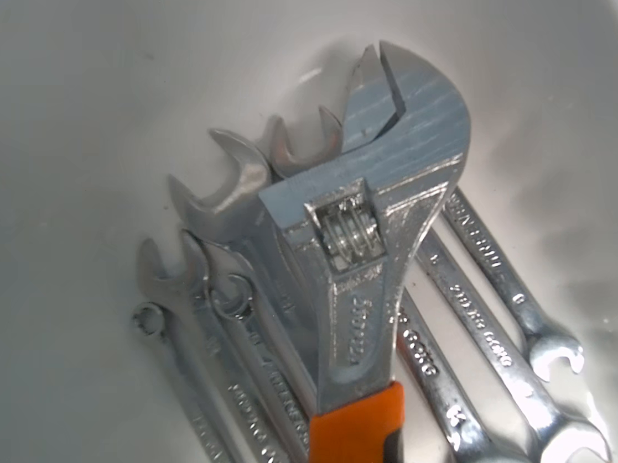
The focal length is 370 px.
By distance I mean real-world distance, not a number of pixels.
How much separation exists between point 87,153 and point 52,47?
3.8 cm

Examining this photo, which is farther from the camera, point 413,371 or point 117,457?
point 117,457

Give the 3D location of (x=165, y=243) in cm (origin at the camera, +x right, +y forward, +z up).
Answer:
(-5.0, 14.1, -0.5)

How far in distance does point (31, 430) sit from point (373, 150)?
16.1 centimetres

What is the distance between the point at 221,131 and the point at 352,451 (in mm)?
105

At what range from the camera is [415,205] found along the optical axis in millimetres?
90

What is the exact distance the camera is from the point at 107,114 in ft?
0.49

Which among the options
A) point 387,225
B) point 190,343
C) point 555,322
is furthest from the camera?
point 190,343

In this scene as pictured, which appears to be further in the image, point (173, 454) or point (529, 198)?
point (173, 454)

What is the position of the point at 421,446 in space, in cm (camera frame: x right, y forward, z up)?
(4.0, 12.1, -7.0)

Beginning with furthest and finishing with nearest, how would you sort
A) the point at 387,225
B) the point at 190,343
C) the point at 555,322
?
1. the point at 190,343
2. the point at 555,322
3. the point at 387,225

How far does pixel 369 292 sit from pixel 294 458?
75mm

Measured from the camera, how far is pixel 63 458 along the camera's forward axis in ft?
0.48

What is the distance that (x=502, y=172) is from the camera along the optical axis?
120 millimetres

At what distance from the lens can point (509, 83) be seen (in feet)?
0.40

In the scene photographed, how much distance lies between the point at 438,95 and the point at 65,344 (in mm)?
153

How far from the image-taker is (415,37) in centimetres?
12.7

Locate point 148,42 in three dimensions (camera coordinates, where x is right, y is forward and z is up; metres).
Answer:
(-0.055, 0.146, 0.062)

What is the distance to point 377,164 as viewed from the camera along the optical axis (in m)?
0.09

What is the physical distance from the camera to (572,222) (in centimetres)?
11.5

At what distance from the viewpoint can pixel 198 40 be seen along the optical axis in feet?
0.47

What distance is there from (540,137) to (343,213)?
78mm

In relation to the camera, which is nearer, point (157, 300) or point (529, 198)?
point (529, 198)
